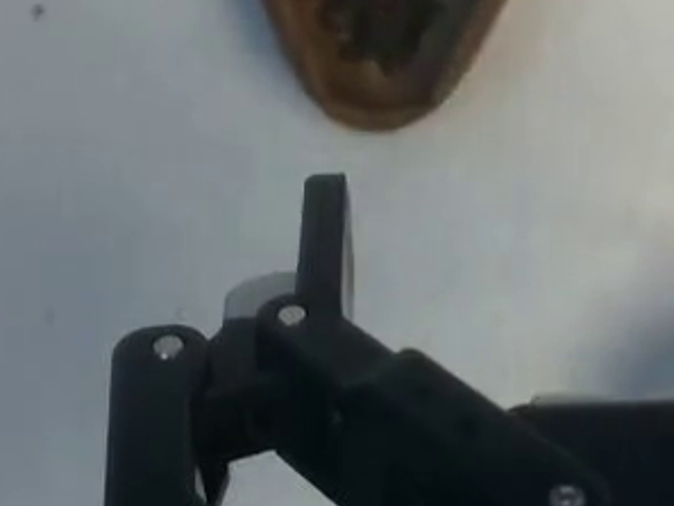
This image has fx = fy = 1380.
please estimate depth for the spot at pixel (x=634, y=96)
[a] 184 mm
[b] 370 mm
[b]
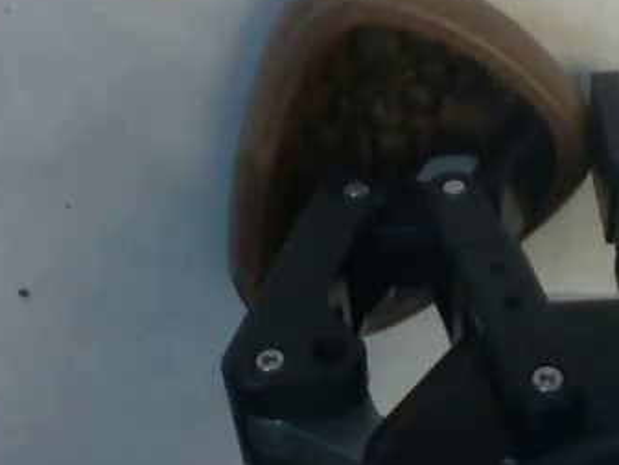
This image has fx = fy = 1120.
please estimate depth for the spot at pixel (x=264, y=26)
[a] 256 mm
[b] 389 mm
[a]
